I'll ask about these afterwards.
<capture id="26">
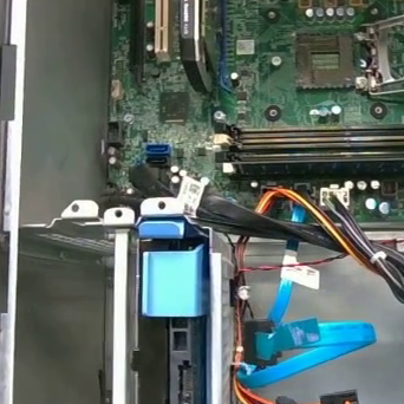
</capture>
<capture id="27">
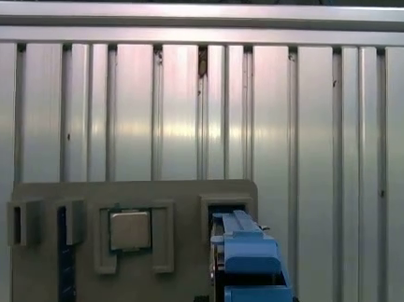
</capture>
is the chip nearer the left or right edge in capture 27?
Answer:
Left.
